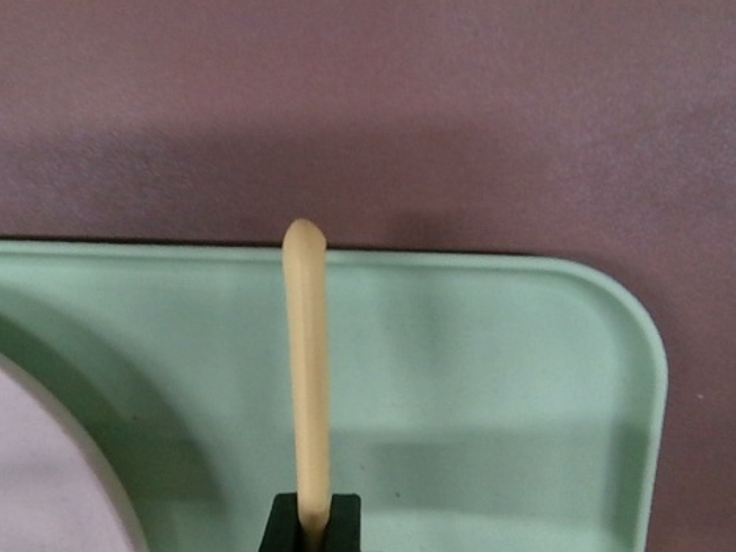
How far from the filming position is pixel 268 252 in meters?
0.17

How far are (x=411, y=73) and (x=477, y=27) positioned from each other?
2.0 centimetres

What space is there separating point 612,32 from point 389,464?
5.29 inches

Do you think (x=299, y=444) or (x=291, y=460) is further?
(x=291, y=460)

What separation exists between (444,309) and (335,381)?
39 millimetres

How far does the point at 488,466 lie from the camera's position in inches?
7.08

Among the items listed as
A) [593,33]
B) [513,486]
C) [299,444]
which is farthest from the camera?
[513,486]

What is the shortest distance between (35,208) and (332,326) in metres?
0.10

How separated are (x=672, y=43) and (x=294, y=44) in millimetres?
97

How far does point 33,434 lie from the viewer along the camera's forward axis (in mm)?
196

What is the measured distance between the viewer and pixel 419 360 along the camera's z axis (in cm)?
17.7

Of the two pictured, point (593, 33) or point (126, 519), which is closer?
point (593, 33)

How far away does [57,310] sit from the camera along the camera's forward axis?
0.19 m

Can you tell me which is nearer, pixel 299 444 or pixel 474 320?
pixel 299 444

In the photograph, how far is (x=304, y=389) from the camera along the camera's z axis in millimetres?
128

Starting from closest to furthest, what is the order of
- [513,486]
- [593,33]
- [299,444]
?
[299,444] → [593,33] → [513,486]

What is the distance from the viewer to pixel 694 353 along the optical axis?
16.9 centimetres

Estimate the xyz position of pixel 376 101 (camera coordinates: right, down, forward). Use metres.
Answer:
(0.002, -0.047, 0.168)

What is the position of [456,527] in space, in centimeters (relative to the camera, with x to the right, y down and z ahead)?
(2.7, 7.8, 18.5)

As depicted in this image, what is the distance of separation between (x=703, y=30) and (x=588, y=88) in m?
0.03

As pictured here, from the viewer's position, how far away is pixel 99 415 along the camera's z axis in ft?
0.64

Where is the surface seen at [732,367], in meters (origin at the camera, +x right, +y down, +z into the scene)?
(0.101, 0.025, 0.168)

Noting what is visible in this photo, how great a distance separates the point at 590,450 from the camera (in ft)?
0.57
